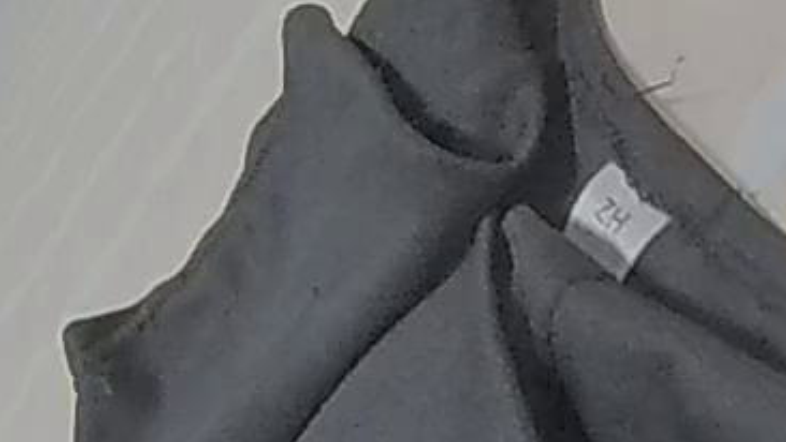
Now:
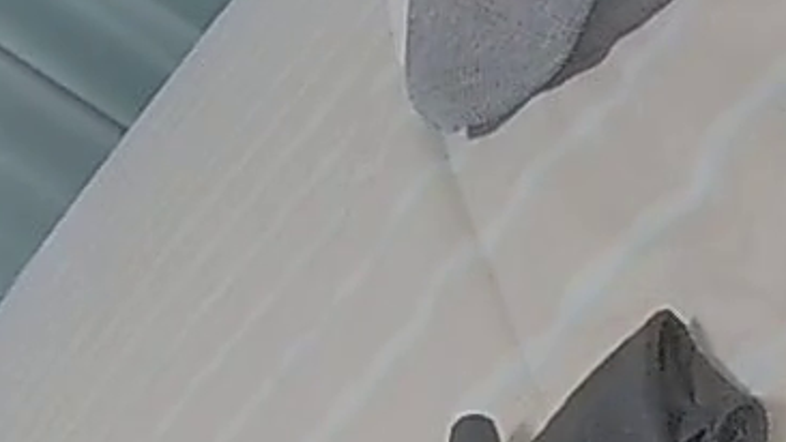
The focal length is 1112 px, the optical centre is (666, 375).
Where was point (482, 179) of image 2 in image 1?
out of view
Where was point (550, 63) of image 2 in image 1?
out of view
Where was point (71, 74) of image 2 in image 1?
out of view
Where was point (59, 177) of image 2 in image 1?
out of view
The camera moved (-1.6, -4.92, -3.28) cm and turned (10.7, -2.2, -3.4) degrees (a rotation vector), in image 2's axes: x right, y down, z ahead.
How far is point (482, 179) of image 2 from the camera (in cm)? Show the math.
In image 1: out of view, so can't triangulate
Depth by eye: about 42.5 cm
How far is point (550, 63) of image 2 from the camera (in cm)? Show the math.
In image 1: out of view, so can't triangulate
Depth by eye: about 40.9 cm
